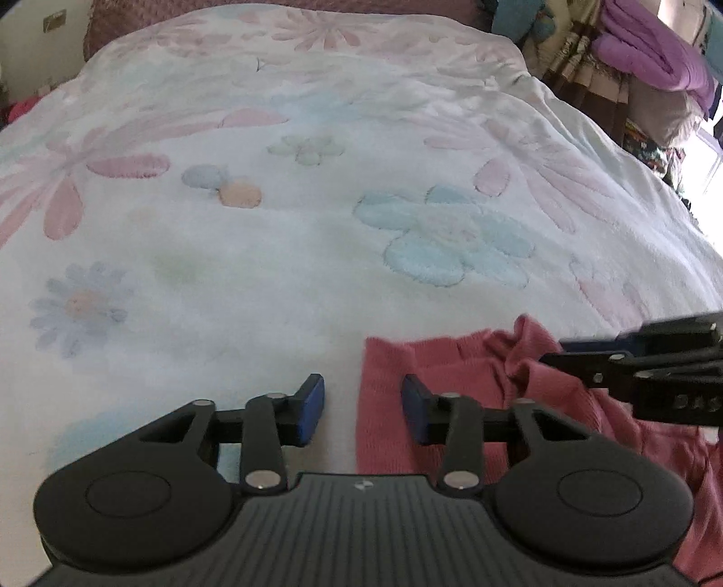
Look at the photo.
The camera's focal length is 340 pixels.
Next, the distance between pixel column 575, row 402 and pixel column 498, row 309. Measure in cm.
9.7 centimetres.

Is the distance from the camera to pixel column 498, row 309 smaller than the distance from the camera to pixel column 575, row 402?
No.

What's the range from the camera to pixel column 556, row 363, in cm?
14.8 centimetres.

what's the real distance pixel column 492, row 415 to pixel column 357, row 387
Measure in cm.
8.5 centimetres.

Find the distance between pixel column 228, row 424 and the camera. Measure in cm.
8.8 centimetres.

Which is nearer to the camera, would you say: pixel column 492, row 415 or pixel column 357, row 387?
Pixel column 492, row 415.

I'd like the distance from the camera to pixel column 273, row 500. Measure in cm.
5.3 centimetres.

